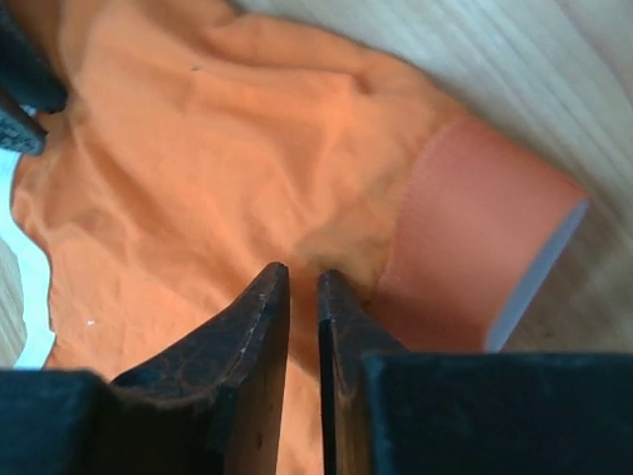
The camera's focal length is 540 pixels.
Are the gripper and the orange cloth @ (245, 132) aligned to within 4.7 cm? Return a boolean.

True

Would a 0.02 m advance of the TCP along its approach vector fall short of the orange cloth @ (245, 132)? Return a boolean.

True

